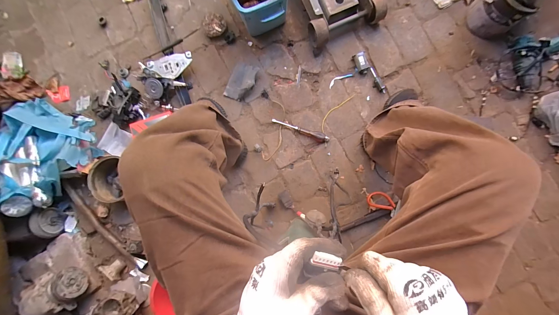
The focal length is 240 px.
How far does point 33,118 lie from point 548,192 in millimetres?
1760

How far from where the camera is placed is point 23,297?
730mm

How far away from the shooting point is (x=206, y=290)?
362 mm

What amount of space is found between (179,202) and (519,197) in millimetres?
491

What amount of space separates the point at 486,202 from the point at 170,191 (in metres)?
0.46

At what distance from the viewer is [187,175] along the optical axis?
38.5cm

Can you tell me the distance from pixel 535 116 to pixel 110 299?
4.839 feet

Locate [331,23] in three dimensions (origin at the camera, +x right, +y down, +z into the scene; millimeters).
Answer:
(181, -465, 822)

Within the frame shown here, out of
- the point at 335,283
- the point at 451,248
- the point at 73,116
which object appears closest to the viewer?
the point at 335,283

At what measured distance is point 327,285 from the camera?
22.3 centimetres

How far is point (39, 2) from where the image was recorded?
0.97 metres

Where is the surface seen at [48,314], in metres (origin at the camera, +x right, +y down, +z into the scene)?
(-0.715, 0.485, 0.736)

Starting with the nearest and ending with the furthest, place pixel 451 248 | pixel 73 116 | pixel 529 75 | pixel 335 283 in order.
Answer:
pixel 335 283 → pixel 451 248 → pixel 529 75 → pixel 73 116

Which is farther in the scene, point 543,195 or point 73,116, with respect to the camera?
point 73,116

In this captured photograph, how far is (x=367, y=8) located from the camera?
31.89 inches

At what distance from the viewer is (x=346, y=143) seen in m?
0.83

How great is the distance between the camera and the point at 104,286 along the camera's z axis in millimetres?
828

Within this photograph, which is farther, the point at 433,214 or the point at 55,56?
the point at 55,56

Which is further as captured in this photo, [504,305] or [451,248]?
[504,305]

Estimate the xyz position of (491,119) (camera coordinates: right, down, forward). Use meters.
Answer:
(0.687, -0.124, 0.771)

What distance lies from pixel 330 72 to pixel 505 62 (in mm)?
586

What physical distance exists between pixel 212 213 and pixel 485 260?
0.41 metres

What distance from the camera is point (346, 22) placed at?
843mm
